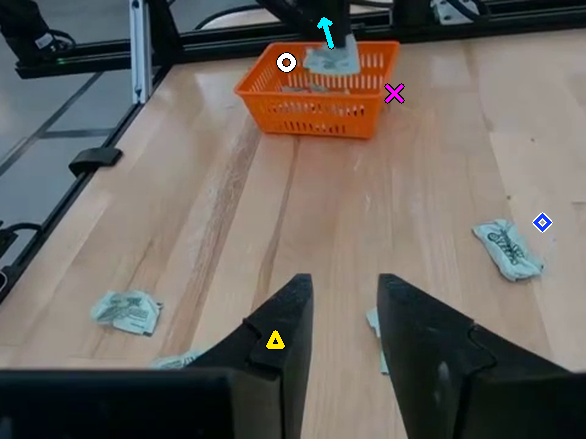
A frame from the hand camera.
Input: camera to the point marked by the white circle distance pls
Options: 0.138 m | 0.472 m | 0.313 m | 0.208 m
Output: 0.472 m
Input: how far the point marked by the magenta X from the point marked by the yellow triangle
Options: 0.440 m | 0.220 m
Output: 0.440 m
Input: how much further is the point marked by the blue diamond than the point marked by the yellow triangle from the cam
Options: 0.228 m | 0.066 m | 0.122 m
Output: 0.228 m
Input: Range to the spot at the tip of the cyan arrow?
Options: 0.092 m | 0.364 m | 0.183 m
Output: 0.364 m
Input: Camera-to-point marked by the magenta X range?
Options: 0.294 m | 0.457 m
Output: 0.457 m
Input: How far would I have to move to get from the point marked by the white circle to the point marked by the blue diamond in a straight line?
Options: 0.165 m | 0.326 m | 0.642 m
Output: 0.326 m
